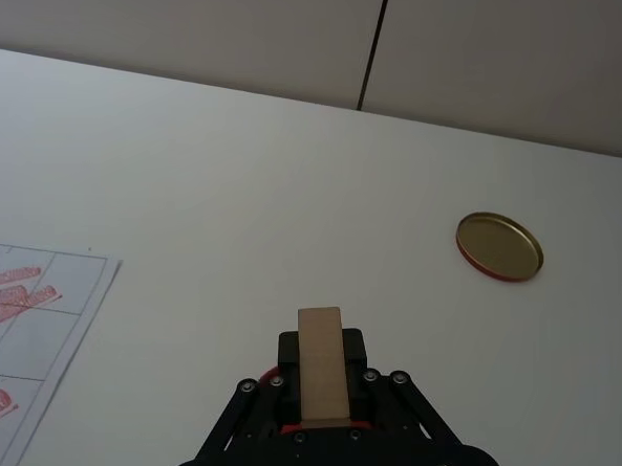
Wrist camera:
9 inches — is the small tan wooden block at x=321, y=361 closer than that to the camera?
Answer:
Yes.
how much deeper in the frame is the surface at x=505, y=280 than the surface at x=274, y=408
Answer:
About 5.7 inches.
Is the surface at x=471, y=212 less than 8.7 inches away from where the picture was taken?
Answer:
No.
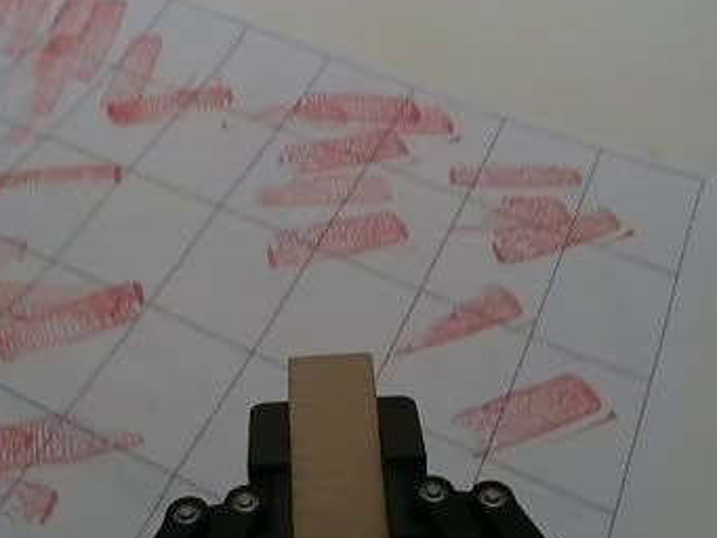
10 inches — is the wooden stamp at x=335, y=499 closer than that to the camera?
Answer:
Yes.
how much deeper in the frame is the surface at x=411, y=148 than the surface at x=482, y=461
Answer:
About 2.2 inches.
Is the surface at x=247, y=349 less than 20 inches away from where the picture was taken?
Answer:
Yes.
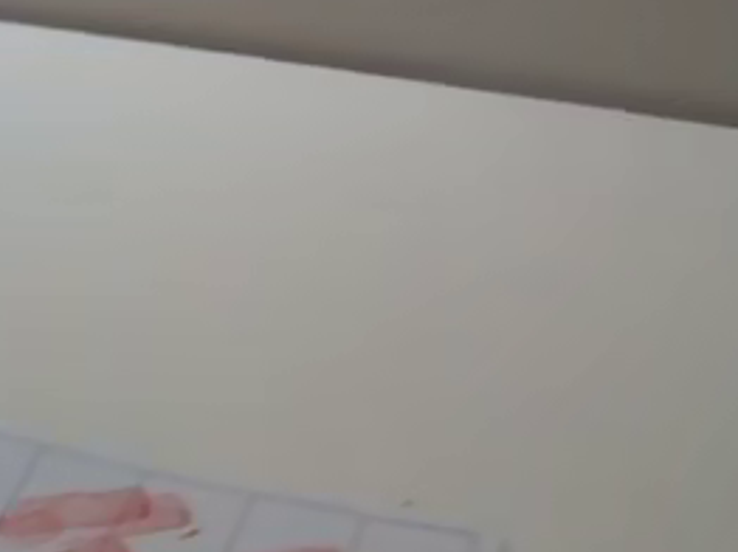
6 inches — is the surface at x=69, y=328 closer than that to the camera?
Answer:
No.
how much deeper in the frame is the surface at x=102, y=94 than the surface at x=97, y=342
Answer:
About 4.0 inches.
Is the surface at x=485, y=511 less than 8 inches away from where the picture was taken?
Answer:
No.
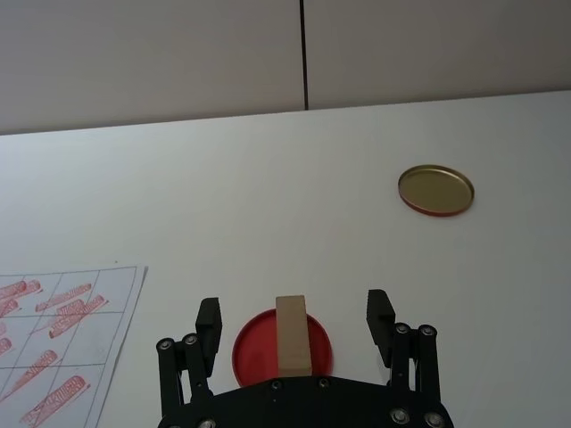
6 inches — is the gold-coloured round lid at x=435, y=188 closer than that to the camera?
Answer:
No.
how much deeper in the frame is the surface at x=371, y=12 than the surface at x=496, y=242
Answer:
About 3.0 inches.
Is the surface at x=125, y=108 less than 9 inches away from where the picture was taken?
Answer:
No.
